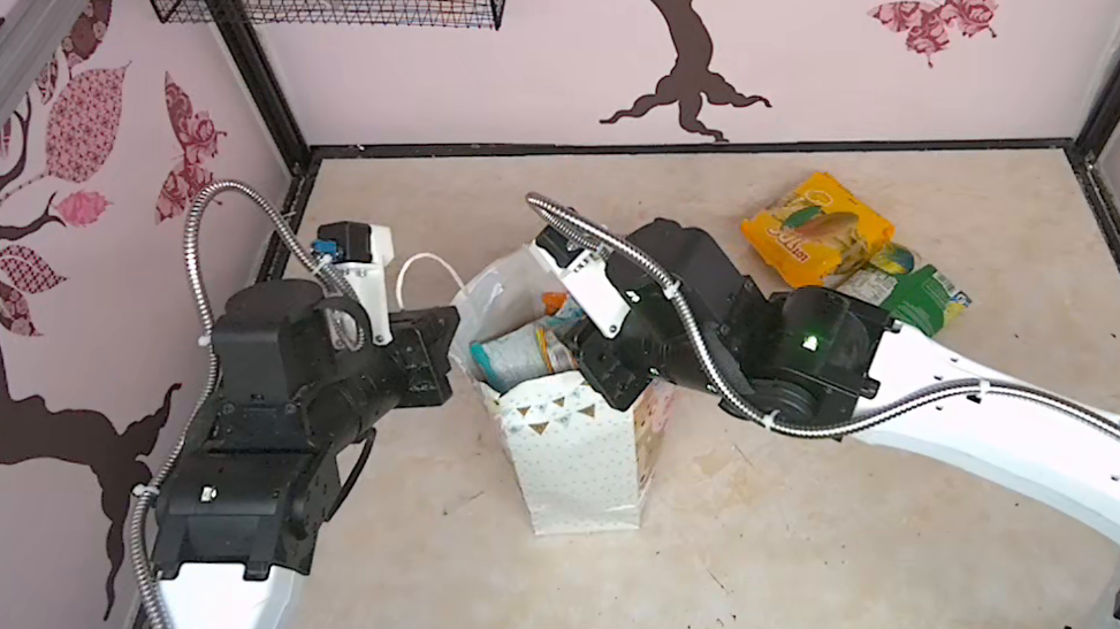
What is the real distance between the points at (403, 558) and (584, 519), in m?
0.190
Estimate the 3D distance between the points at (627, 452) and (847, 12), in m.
0.669
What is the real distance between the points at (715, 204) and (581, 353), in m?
0.613
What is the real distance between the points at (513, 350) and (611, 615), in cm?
28.5
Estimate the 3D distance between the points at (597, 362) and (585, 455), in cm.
18.2
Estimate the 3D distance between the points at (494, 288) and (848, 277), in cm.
47.5
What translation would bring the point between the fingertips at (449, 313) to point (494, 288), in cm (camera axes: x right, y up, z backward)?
2.1, 1.5, -8.9
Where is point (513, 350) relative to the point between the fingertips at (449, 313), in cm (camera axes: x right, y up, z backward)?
4.1, -4.3, -7.9
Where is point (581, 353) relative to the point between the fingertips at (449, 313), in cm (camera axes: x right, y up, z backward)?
12.4, -1.6, 11.9
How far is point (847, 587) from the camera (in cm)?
85.4
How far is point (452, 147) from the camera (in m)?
1.276
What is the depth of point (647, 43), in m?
1.146
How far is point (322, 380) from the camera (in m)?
0.527
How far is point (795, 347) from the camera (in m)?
0.491
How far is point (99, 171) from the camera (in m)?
0.835
